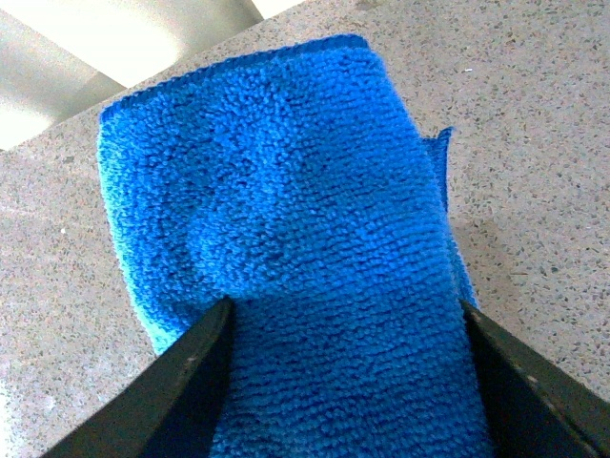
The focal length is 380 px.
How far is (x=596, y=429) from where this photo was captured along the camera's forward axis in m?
0.060

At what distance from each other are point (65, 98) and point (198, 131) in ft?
1.075

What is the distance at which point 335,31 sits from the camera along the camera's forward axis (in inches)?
10.95

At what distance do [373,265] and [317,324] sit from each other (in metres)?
0.019

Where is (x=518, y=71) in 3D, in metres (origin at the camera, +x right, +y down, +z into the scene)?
(0.130, -0.099, 0.230)

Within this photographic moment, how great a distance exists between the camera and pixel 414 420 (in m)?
0.081

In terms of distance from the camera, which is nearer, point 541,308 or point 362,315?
point 362,315

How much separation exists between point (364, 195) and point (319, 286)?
0.082ft

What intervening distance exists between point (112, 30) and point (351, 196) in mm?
253

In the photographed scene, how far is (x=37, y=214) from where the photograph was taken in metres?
0.341

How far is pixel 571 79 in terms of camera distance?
8.64 inches

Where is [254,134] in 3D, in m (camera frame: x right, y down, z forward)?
(-0.012, -0.025, 0.095)

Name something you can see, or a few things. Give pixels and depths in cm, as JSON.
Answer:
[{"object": "towel", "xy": [285, 239], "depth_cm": 9.0}]

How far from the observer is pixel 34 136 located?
35.8cm

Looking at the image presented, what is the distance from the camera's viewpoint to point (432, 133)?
0.790ft

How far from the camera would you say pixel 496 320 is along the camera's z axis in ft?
0.698

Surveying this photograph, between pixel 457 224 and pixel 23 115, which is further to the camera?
pixel 23 115

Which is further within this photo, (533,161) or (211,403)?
(533,161)
